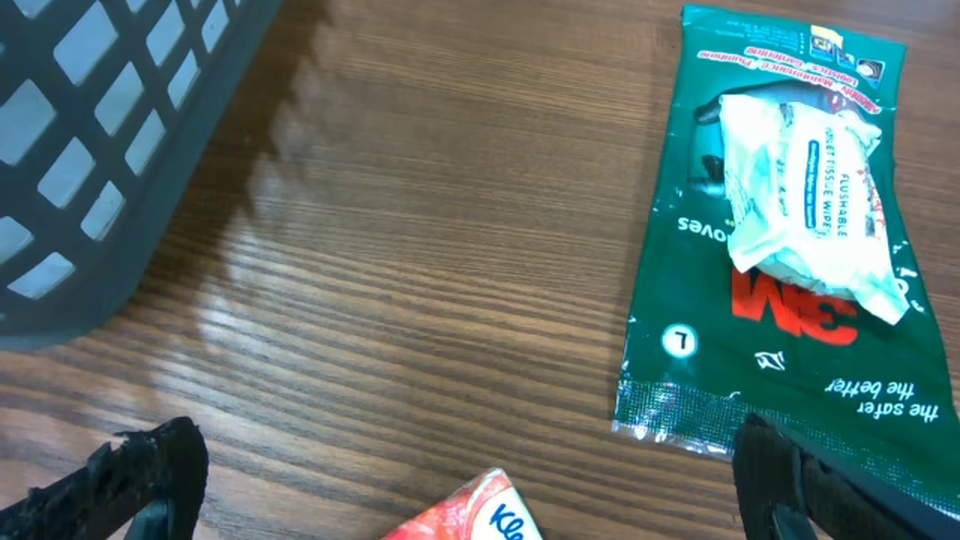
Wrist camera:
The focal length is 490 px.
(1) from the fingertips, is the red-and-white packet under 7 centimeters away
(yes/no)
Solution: No
